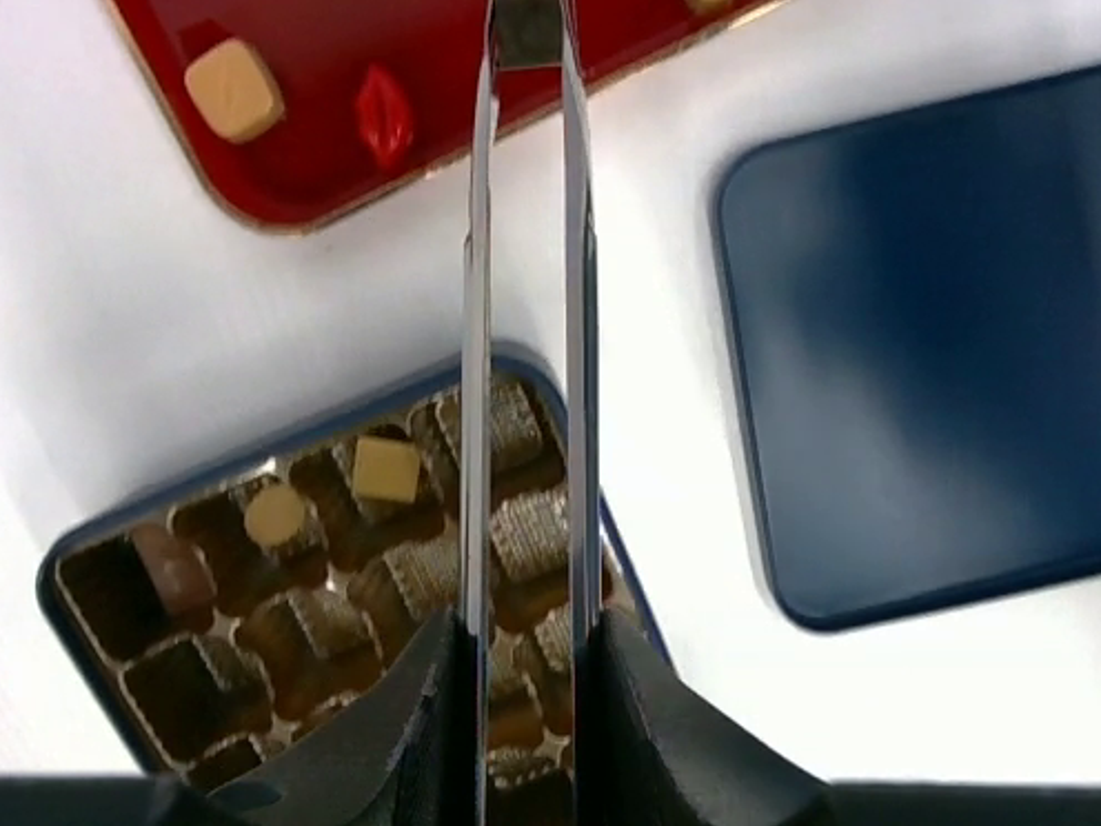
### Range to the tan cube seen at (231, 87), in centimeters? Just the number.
28.0

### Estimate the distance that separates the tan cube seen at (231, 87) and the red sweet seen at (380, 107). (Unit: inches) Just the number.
1.9

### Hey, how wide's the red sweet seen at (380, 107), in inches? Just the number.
0.7

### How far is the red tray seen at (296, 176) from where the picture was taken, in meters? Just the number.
0.299

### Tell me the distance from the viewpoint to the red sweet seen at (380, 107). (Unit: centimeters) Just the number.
28.4

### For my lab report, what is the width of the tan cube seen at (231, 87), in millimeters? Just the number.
26

